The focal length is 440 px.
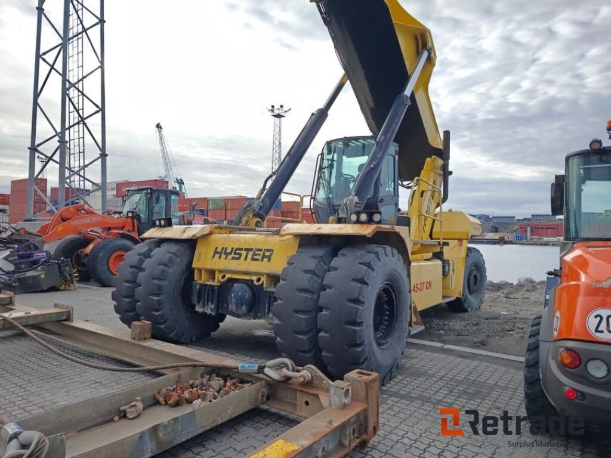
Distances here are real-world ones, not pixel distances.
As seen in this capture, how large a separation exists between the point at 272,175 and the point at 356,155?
132 cm

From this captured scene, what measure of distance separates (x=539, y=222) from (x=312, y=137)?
22169mm

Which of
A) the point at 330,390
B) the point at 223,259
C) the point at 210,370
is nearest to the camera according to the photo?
the point at 330,390

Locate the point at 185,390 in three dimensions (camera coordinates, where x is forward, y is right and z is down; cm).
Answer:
(319, -86, 116)

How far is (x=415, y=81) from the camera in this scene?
19.4 feet

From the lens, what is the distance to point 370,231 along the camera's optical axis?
4043mm

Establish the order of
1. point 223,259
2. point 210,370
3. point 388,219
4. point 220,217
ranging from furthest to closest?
point 220,217
point 388,219
point 223,259
point 210,370

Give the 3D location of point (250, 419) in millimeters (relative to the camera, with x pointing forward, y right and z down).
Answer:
(3295, -409, 1413)

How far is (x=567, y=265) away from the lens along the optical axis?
10.1 ft

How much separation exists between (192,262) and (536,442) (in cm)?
376

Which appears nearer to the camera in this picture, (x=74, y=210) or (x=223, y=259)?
(x=223, y=259)

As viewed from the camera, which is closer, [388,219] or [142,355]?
[142,355]

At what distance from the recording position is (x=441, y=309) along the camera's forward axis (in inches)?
345

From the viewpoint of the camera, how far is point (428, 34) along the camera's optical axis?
6082 millimetres

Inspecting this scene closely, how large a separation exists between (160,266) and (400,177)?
15.3 ft

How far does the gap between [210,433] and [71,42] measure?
1781cm

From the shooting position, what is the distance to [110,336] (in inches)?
176

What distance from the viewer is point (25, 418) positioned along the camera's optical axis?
2361mm

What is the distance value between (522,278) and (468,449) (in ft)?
37.3

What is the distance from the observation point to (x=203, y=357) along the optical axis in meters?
3.63

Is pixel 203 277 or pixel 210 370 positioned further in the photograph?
pixel 203 277

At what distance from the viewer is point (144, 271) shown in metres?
5.11

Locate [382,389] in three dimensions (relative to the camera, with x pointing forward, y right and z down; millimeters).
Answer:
(4051, 704, 1460)
